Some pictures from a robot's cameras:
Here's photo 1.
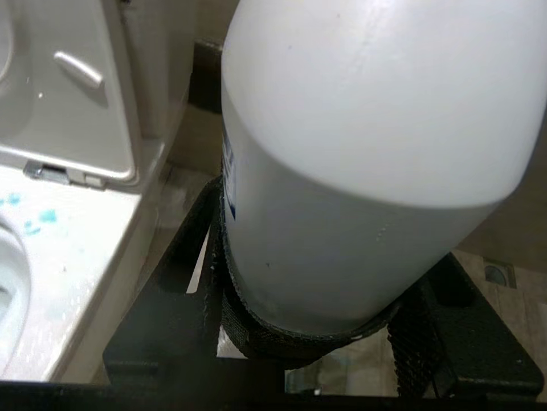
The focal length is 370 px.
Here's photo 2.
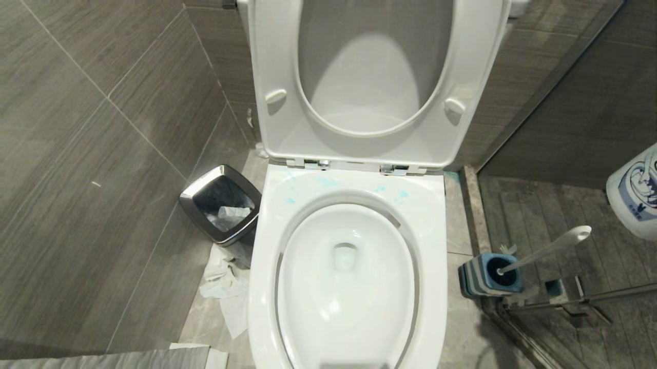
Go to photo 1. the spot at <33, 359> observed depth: 384 millimetres.
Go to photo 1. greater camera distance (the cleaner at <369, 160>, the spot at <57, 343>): The spot at <57, 343>.
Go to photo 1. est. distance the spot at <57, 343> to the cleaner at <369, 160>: 459 millimetres.
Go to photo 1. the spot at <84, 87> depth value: 368 millimetres.
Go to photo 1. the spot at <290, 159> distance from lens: 48 millimetres.
